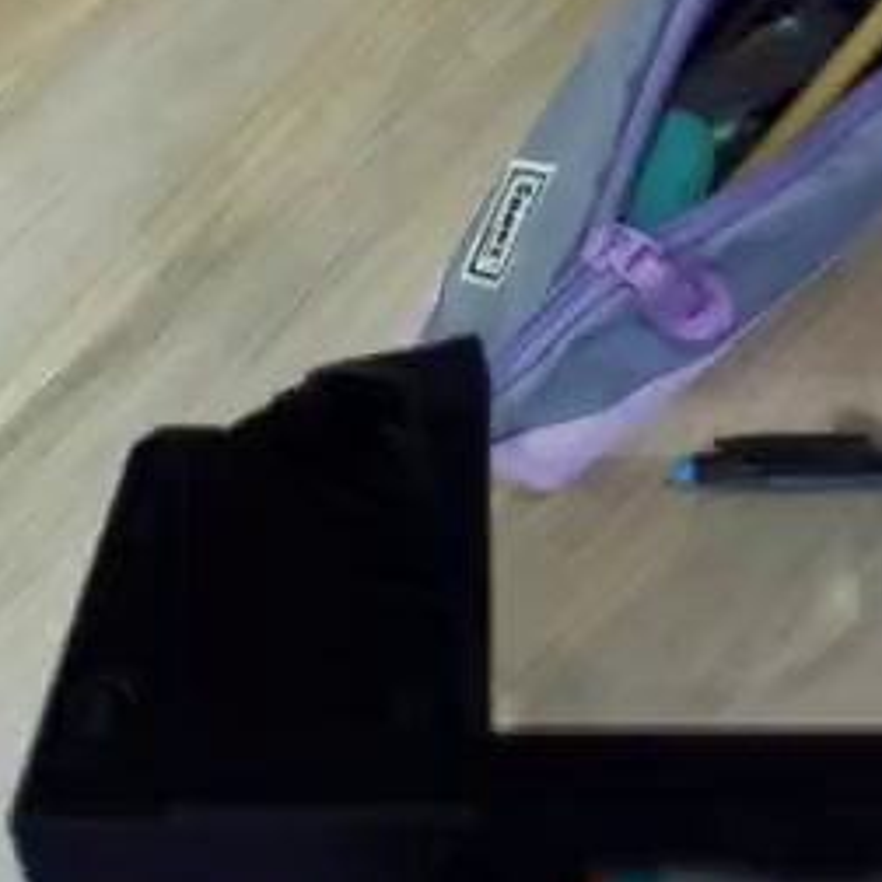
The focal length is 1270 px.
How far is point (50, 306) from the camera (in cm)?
43.7
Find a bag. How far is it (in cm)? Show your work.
Location: (624, 264)
Edges: (594, 42), (842, 248)
Span in the image = sqrt((842 - 594)^2 + (248 - 42)^2) = 322 px
True span ≈ 8.7 cm
Depth = focal length * true span / span in the image = 1270 * 8.7 / 322 = 34.3 cm
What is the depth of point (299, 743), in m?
0.103
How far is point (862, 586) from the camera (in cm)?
39.2
